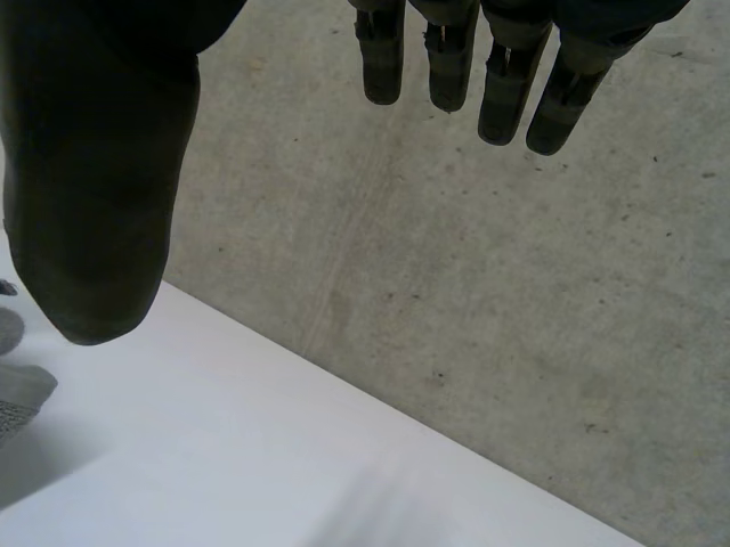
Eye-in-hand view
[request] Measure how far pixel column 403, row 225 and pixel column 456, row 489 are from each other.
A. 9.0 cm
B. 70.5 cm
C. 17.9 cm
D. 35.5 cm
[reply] D
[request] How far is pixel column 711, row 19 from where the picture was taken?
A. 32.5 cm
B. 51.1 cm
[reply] B
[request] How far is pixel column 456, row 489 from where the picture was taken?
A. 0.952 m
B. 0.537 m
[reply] B
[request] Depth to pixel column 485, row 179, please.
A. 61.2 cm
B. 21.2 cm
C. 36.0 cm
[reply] A
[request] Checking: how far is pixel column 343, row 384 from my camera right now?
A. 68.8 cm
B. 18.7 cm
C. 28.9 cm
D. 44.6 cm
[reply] A
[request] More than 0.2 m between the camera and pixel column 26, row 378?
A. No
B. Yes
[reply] B
